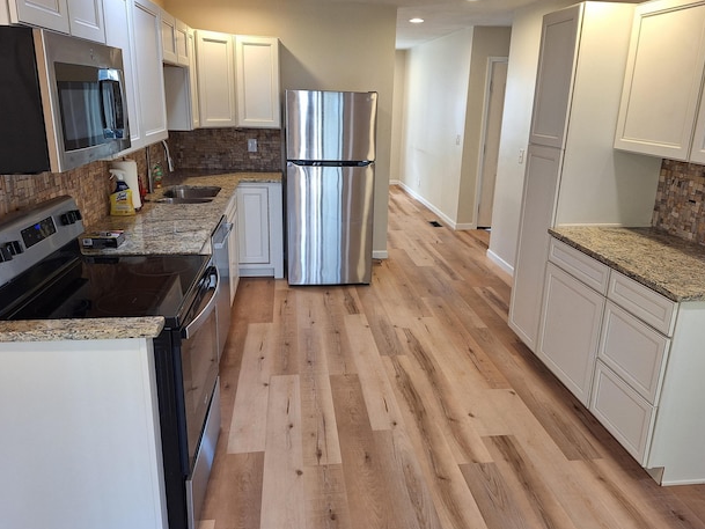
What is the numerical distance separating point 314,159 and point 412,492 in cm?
282

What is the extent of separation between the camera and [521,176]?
4832 mm

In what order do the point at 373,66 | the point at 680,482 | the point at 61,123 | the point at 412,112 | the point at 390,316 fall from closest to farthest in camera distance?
the point at 61,123, the point at 680,482, the point at 390,316, the point at 373,66, the point at 412,112

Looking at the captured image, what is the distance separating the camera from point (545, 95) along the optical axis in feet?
10.1

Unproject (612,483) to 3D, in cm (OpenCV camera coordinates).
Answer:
(115, 97, 230)

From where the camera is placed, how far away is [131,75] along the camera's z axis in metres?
2.56

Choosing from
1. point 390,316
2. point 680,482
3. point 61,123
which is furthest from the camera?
point 390,316

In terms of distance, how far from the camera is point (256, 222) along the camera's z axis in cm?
451

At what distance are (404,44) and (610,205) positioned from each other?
6.06 meters

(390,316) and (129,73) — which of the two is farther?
(390,316)

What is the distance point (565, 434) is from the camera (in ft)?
8.63

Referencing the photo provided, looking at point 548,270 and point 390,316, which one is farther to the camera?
point 390,316

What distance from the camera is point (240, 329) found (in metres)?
3.72

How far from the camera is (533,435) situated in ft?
8.58

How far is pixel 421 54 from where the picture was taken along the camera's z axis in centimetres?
803

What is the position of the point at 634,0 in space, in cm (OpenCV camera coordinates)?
(173, -162, 317)

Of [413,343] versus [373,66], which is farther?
[373,66]

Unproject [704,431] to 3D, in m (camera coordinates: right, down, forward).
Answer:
(1.52, 0.72, 2.24)

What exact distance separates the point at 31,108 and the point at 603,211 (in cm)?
284

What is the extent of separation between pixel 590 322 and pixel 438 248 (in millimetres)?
3280

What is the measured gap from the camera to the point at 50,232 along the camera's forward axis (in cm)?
206

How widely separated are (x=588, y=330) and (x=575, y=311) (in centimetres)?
15

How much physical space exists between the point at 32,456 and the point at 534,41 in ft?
15.2
